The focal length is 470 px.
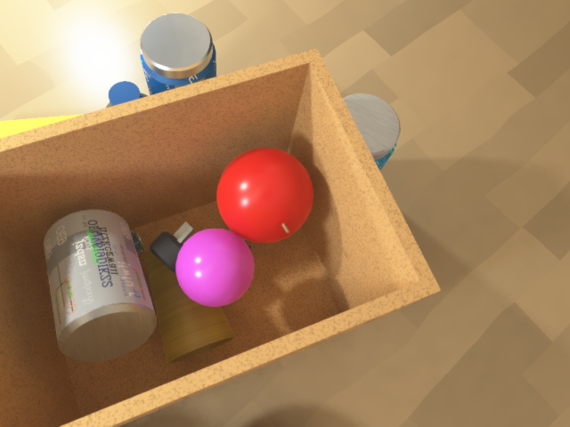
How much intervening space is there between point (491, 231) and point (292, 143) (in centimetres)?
27.4

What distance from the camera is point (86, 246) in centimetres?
37.0

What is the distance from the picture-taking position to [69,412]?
0.427 metres

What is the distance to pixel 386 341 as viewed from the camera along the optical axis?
1.687ft

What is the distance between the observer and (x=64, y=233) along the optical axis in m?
0.381

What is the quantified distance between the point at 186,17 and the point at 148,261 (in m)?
0.239

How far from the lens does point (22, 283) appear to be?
1.374ft

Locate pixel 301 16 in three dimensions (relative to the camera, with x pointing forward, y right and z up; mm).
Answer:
(653, 22, 272)

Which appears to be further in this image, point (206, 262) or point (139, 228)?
point (139, 228)

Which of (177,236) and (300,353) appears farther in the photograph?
(300,353)

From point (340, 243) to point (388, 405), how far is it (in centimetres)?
18.9

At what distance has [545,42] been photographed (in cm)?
68.4

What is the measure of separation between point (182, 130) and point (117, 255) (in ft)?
0.372

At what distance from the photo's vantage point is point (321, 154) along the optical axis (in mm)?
402

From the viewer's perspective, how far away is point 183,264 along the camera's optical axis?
0.379 metres

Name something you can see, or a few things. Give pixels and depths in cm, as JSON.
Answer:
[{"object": "ball", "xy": [215, 267], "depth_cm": 37.1}, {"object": "can", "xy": [97, 286], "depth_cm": 34.6}, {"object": "plug", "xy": [170, 245], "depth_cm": 42.0}, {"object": "cup", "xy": [183, 316], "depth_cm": 43.2}]

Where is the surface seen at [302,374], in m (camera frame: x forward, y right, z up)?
(0.492, 0.018, -0.167)
